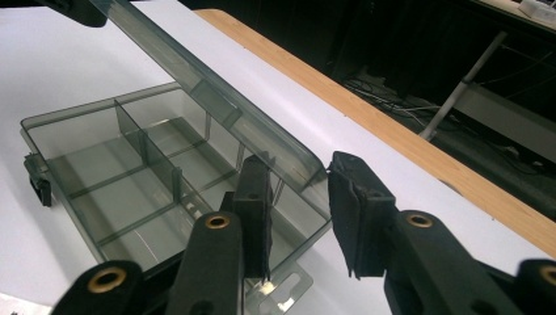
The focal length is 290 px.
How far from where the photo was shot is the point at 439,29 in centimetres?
168.1

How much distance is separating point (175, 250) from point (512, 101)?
5.960 ft

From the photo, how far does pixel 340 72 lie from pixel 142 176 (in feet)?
5.149

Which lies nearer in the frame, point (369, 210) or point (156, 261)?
point (369, 210)

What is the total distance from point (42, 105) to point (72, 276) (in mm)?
184

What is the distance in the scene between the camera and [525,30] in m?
0.785

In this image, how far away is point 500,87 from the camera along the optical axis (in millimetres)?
1456

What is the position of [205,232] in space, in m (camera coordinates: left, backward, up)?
(0.016, -0.065, -0.017)

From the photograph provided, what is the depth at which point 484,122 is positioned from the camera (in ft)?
4.676

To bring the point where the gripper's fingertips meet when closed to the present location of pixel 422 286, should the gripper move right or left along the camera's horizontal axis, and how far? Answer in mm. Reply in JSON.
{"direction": "right", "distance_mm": 19}

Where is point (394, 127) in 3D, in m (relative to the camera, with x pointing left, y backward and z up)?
(-0.173, -0.423, 0.044)

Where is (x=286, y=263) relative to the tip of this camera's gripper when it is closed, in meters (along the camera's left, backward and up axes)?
(0.003, -0.059, -0.057)

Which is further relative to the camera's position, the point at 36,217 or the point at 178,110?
the point at 178,110

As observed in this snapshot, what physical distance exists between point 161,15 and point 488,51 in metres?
1.348

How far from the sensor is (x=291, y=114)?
0.352 m

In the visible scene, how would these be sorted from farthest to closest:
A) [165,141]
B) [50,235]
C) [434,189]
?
[434,189] → [165,141] → [50,235]

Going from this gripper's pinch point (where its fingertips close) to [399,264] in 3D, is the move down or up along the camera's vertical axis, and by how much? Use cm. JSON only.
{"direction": "down", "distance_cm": 1.8}

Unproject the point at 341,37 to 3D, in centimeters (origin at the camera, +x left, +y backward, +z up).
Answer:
(-32.5, -144.1, 60.8)

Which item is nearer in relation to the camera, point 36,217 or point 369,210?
point 369,210

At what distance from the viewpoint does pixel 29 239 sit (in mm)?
186

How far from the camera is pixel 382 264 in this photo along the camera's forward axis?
76 millimetres

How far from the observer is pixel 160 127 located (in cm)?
28.4

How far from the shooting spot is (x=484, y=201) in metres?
0.349

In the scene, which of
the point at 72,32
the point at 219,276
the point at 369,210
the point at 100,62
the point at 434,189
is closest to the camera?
the point at 219,276

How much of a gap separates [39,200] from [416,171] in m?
0.353

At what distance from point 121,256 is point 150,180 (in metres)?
0.067

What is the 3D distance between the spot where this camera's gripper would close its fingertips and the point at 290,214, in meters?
0.134
